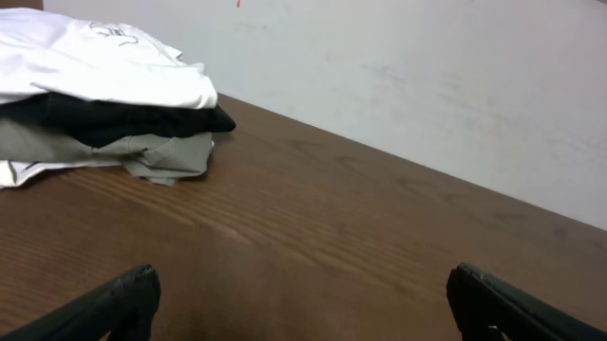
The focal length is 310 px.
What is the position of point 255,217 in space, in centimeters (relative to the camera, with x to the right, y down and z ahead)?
(-5.8, 5.3, 35.3)

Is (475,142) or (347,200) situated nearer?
(347,200)

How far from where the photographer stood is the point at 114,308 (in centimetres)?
7.3

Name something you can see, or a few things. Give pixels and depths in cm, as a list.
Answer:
- beige cloth [142, 152]: 31.1 cm
- white garment [95, 52]: 30.6 cm

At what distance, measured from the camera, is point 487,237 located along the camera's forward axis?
481mm

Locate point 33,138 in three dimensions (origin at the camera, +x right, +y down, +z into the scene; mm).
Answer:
(-243, -29, 272)

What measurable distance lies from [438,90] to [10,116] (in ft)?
1.90

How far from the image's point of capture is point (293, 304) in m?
0.28

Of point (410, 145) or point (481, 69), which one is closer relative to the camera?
point (481, 69)

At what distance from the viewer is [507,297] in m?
0.07

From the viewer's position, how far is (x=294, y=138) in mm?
544

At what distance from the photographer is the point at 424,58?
1.738 ft

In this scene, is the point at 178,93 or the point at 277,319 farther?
the point at 178,93

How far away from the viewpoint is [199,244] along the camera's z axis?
29.6 centimetres

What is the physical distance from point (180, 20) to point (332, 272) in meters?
0.51

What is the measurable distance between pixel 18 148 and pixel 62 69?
0.08 meters

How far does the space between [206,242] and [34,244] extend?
133 millimetres

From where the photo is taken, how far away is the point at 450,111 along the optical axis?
568mm
